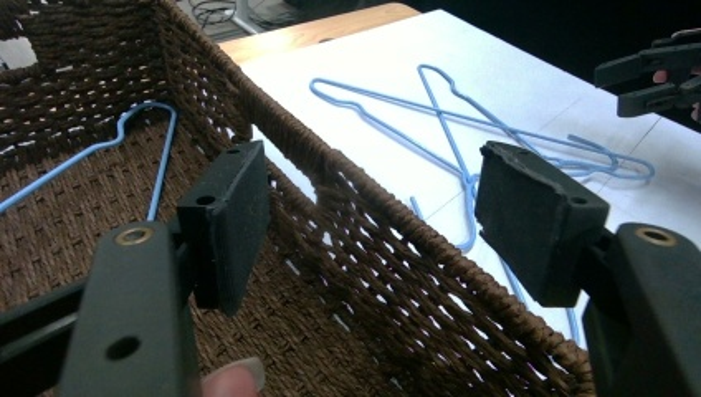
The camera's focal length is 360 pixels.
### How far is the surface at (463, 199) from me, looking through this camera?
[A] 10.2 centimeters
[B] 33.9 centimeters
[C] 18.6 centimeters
B

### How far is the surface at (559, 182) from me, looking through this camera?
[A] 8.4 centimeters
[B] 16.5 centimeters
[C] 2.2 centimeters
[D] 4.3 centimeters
A

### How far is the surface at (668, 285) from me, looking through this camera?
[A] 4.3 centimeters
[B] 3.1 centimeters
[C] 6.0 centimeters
C

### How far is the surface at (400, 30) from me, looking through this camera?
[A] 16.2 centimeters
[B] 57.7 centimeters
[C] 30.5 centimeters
B

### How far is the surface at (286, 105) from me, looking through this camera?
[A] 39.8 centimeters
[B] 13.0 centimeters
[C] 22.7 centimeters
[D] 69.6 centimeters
A

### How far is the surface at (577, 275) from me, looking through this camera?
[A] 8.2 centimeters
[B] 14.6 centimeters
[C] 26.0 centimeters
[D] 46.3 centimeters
A

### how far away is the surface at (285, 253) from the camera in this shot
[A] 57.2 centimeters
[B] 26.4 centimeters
B

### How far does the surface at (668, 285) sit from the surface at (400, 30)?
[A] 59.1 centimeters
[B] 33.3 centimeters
A

